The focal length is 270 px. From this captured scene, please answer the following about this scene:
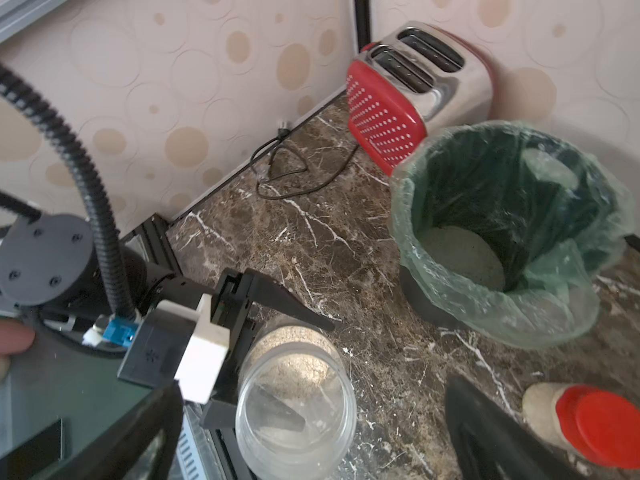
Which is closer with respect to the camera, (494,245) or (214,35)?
(494,245)

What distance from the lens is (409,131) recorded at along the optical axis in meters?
0.460

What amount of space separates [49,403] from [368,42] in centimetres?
112.4

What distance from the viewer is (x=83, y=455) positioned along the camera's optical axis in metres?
0.062

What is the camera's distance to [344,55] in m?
0.759

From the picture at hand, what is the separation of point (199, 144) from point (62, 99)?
25.8cm

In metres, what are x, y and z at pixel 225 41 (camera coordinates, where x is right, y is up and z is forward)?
(-0.201, 0.394, 0.563)

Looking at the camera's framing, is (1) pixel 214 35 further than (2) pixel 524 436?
Yes

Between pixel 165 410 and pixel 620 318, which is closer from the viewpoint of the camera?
pixel 165 410

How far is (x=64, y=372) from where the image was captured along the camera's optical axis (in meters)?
0.590

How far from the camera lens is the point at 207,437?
48.2 cm

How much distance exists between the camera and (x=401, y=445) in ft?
1.391

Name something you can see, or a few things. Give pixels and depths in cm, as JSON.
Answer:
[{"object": "loose liner", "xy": [554, 315], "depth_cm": 23.1}]

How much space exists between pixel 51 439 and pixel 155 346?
70.0cm

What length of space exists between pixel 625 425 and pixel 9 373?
1.113 meters

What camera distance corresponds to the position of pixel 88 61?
0.457 m

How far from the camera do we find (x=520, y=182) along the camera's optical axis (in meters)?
0.356

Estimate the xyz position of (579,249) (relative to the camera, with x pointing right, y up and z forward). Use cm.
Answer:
(24.9, -0.8, 26.4)
